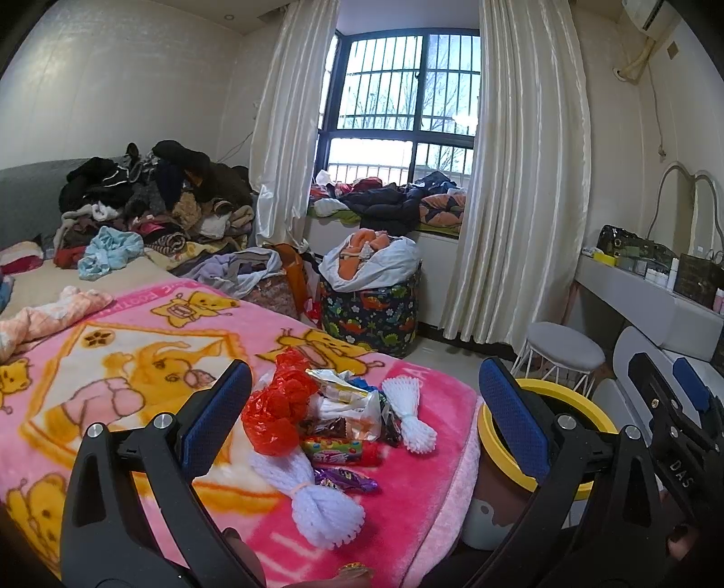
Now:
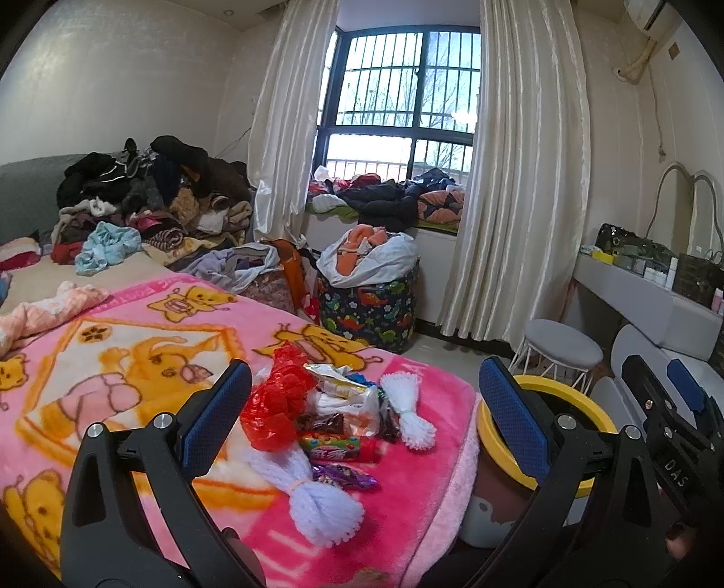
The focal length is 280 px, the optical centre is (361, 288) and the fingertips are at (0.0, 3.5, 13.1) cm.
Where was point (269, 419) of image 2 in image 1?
[272, 424]
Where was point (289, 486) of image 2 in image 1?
[292, 490]
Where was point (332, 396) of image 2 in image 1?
[334, 401]
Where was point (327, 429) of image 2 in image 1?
[330, 434]
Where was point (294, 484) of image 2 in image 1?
[297, 488]
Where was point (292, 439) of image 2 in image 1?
[295, 443]
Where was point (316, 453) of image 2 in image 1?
[318, 457]
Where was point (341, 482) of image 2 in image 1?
[343, 485]
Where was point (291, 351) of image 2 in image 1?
[294, 357]
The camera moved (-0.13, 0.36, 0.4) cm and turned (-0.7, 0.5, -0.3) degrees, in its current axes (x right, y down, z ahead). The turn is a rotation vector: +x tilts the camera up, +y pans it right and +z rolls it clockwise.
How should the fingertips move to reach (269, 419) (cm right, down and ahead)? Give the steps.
Match in image 1: (272, 424)
Lens distortion: too large to triangulate
Estimated depth ≈ 22.9 cm
Right of the camera ≈ -8.6 cm
Down from the camera ≈ 12.3 cm
Offset = (right, down, depth) − fingertips = (-8.6, 12.3, 22.9) − (0.0, 3.5, 13.1) = (-8.6, 8.8, 9.8) cm
Between the fingers? no
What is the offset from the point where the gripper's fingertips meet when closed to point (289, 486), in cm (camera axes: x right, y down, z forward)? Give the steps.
Match in image 1: (292, 490)
Lens distortion: too large to triangulate
Estimated depth ≈ 19.5 cm
Right of the camera ≈ -6.4 cm
Down from the camera ≈ 17.6 cm
Offset = (right, down, depth) − fingertips = (-6.4, 17.6, 19.5) − (0.0, 3.5, 13.1) = (-6.4, 14.1, 6.4) cm
Between the fingers? no
